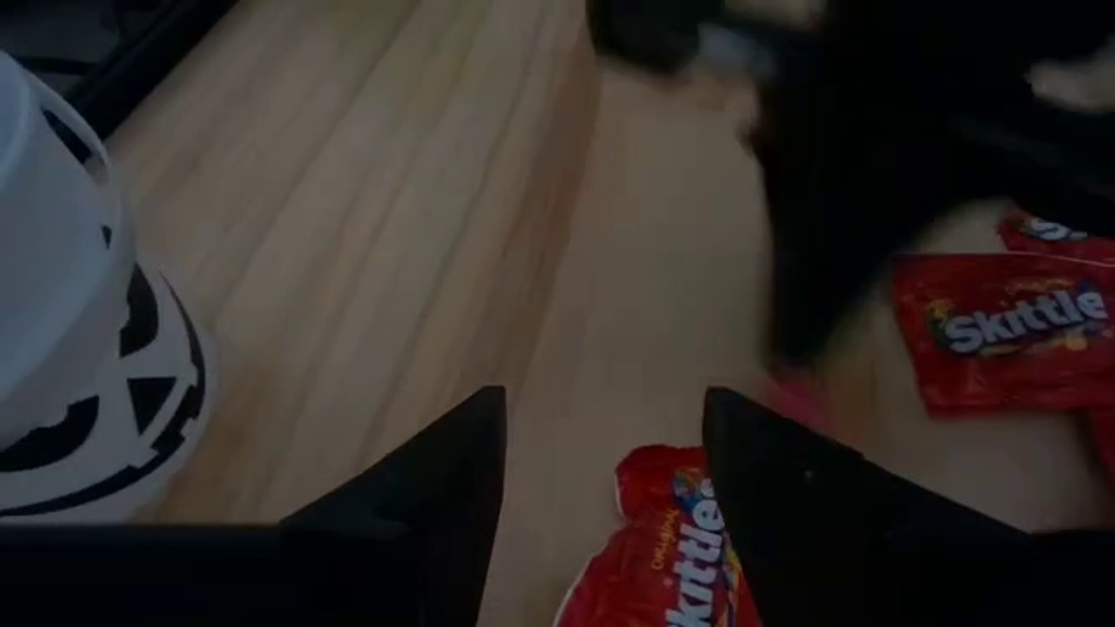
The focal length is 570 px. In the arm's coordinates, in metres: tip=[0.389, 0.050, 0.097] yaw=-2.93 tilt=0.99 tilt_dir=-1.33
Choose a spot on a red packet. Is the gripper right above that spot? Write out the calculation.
Red packet: at (678, 540)
Spot straight below the gripper: (608, 543)
Gap right in the image ≈ 0.021 m
Gap up in the image ≈ -0.001 m
Image right, in the arm's axes = (cos(yaw), sin(yaw)) = (cos(-2.93), sin(-2.93)) = (-0.978, -0.210)
Image up, in the arm's axes = (-sin(yaw), cos(yaw)) = (0.210, -0.978)
Move = gap right * image right + gap up * image up = 0.021 * (-0.978, -0.210) + (-0.001) * (0.210, -0.978) = (-0.021, -0.003) m
Target = tip + move = (0.389, 0.050) + (-0.021, -0.003) = (0.368, 0.047) m
Length of the move = sqrt((-0.021)^2 + (-0.003)^2) = 0.021 m
Lined up (within 0.02 m)? 0.021 >= 0.02, so no
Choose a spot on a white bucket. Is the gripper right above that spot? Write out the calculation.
White bucket: at (72, 349)
Spot straight below the gripper: (608, 543)
Gap right in the image ≈ -0.146 m
Gap up in the image ≈ 0.035 m
Image right, in the arm's axes = (cos(yaw), sin(yaw)) = (cos(-2.93), sin(-2.93)) = (-0.978, -0.210)
Image up, in the arm's axes = (-sin(yaw), cos(yaw)) = (0.210, -0.978)
Move = gap right * image right + gap up * image up = -0.146 * (-0.978, -0.210) + 0.035 * (0.210, -0.978) = (0.150, -0.004) m
Target = tip + move = (0.389, 0.050) + (0.150, -0.004) = (0.539, 0.046) m
Length of the move = sqrt(0.150^2 + (-0.004)^2) = 0.150 m
Lined up (within 0.02 m)? 0.150 >= 0.02, so no
